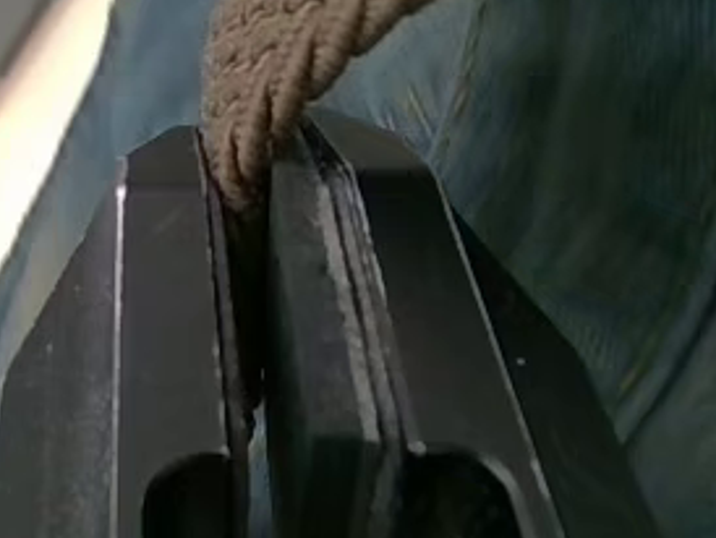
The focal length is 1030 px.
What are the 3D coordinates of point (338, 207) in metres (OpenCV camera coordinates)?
(-0.002, -0.004, 0.072)

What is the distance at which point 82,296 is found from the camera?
67 millimetres

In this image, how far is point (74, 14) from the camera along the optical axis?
0.541 metres

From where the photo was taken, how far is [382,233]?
0.071m

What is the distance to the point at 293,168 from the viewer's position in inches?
2.90

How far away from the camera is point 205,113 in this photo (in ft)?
0.255

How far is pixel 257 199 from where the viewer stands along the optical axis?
7.2cm

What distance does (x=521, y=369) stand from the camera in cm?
6.6

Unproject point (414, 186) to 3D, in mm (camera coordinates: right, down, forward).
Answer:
(4, -6, 75)

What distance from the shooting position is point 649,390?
0.094 meters

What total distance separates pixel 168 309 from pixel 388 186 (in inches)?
0.75

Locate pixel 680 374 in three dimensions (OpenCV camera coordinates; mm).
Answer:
(27, 9, 92)

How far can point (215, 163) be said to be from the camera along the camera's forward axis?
74mm
